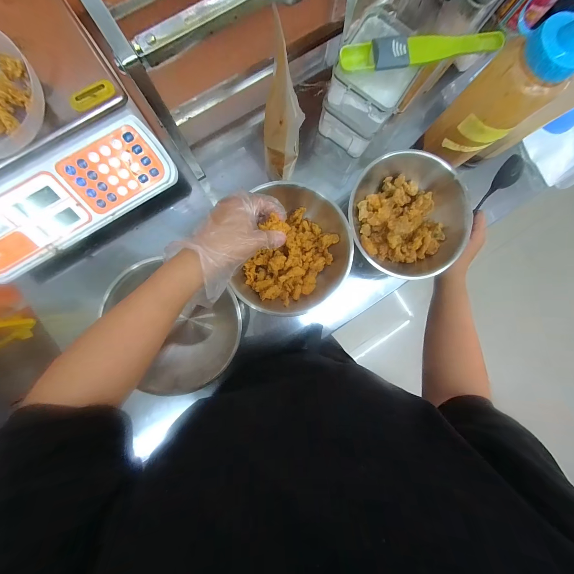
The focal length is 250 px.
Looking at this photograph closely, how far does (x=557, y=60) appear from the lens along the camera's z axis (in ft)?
0.84

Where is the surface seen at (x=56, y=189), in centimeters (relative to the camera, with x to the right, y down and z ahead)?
(-32.6, -13.9, 35.1)

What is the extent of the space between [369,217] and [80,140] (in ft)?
1.46

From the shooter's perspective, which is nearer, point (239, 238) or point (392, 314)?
point (239, 238)

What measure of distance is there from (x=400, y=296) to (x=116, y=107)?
0.64 m

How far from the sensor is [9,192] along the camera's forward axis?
33.1cm

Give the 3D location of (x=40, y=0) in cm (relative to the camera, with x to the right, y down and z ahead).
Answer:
(-35.1, -40.8, 35.3)

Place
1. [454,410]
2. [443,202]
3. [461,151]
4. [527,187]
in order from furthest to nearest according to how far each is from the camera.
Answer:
[527,187] > [443,202] > [461,151] > [454,410]

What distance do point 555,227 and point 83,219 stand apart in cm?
68.7

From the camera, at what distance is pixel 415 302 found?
22.85 inches

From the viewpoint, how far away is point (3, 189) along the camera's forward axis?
326 mm

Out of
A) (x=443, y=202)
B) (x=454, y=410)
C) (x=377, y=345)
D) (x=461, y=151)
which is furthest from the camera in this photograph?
(x=377, y=345)

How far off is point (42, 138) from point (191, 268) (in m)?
0.27

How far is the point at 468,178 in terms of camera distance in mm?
491

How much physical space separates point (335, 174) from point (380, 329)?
1.307ft

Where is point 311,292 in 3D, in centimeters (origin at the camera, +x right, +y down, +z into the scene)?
(4.0, 0.9, 40.6)

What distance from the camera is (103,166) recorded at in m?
0.36

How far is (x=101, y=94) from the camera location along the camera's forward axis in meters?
0.33

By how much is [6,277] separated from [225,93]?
44.1cm

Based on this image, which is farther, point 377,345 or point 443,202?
point 377,345

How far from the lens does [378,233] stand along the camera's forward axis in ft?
1.41

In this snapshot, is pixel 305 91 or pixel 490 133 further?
pixel 305 91

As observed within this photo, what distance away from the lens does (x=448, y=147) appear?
1.227ft
